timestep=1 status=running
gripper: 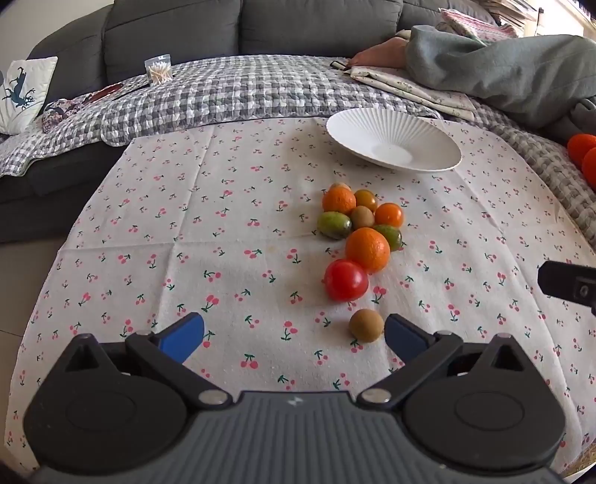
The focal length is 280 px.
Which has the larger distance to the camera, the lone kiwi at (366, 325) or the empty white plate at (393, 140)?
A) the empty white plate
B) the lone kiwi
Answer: A
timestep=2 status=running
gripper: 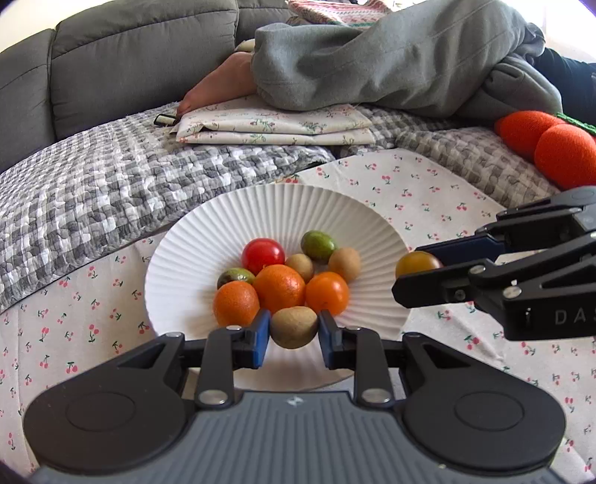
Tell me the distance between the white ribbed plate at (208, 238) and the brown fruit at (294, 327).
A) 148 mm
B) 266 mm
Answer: A
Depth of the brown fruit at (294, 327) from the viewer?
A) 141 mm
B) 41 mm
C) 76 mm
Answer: A
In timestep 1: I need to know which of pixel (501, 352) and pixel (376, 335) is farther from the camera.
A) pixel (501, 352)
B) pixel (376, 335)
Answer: B
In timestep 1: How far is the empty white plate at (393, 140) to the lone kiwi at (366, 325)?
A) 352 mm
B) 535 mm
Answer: A
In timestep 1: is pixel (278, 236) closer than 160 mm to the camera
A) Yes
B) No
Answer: B
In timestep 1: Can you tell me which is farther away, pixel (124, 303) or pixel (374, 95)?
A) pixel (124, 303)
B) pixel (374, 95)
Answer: B
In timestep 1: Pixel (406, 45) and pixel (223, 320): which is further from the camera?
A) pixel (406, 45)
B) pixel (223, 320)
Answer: A
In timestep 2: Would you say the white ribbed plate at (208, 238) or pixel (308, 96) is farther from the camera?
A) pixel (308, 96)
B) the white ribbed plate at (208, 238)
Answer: A
